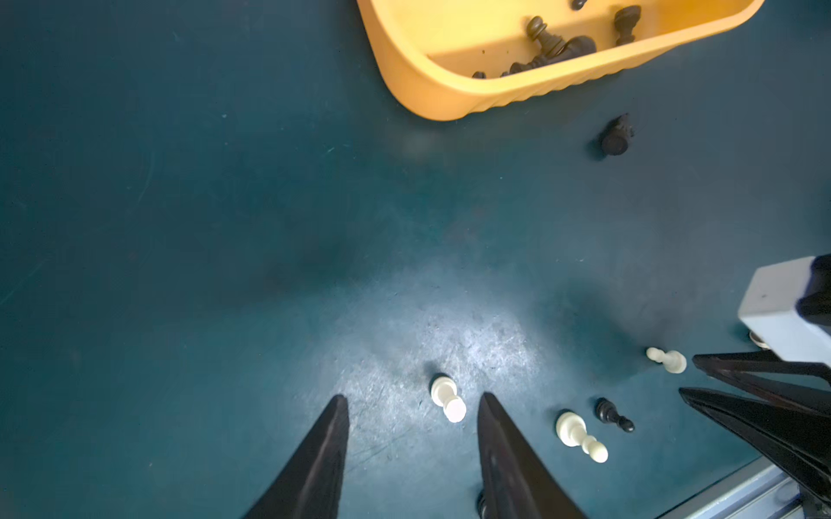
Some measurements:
**sideways + vertical offset from gripper axis to the white pawn at (569, 426)
(Unit: inches) A rough figure will do. Digits only. Use signs: + is right and up.**
(4, -4)

**Which is closer to the manipulator's fingertips, the shallow yellow-orange plastic storage box at (436, 40) or the small cream-white plastic pawn at (442, 390)?**
small cream-white plastic pawn

**By how much should the gripper move forward to bring its tips level with the white pawn at (569, 426)? (Unit: inches) A rough figure will do. Digits only.**
3

